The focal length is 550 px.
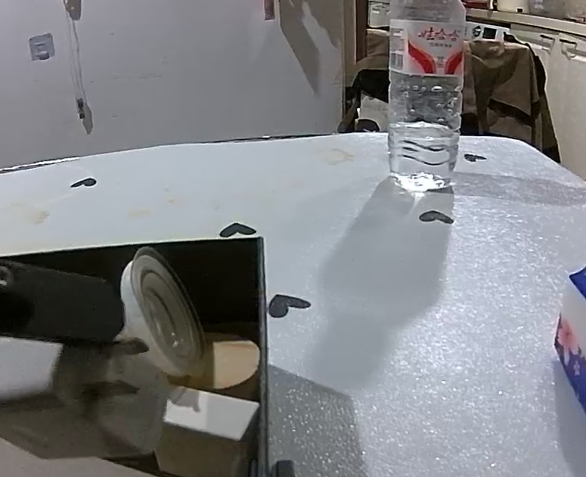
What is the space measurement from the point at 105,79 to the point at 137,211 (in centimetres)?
80.4

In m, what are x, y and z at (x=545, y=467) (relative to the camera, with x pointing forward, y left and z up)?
(0.199, -0.108, -0.091)

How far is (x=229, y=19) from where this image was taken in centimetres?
112.4

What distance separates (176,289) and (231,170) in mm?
339

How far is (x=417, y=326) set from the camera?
29.6cm

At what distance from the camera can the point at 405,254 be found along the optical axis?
0.374 m

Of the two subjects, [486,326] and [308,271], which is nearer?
[486,326]

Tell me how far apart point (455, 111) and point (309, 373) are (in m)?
0.306

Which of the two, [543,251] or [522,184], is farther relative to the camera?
[522,184]

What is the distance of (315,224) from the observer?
42.4 centimetres

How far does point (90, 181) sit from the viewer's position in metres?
0.551

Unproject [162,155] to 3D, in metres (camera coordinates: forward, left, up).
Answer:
(0.608, 0.146, 0.096)

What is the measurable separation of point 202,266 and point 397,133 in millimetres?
299

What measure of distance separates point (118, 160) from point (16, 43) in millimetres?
723

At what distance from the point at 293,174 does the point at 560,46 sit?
1.964m

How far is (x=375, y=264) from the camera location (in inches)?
14.20

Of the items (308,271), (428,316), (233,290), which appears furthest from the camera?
(308,271)

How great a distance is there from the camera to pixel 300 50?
1.169 meters

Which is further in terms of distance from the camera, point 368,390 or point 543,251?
point 543,251

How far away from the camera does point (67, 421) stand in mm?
133

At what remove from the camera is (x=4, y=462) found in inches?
7.96

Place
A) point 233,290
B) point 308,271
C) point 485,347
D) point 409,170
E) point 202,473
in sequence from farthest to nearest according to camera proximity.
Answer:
point 409,170, point 308,271, point 485,347, point 233,290, point 202,473

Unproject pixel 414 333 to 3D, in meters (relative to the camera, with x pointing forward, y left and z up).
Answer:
(0.288, -0.065, -0.050)
